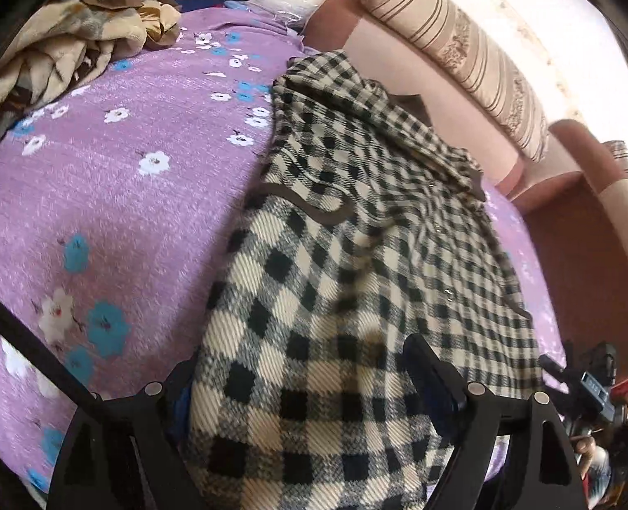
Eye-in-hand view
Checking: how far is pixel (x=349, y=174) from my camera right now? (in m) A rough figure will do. 0.23m
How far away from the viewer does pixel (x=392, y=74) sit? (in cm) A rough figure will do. 47cm
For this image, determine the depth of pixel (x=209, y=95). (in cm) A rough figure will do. 20cm
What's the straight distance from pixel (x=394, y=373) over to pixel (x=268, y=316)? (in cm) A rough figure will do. 7cm
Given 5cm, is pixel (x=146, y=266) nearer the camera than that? no
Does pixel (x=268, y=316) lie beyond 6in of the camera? no
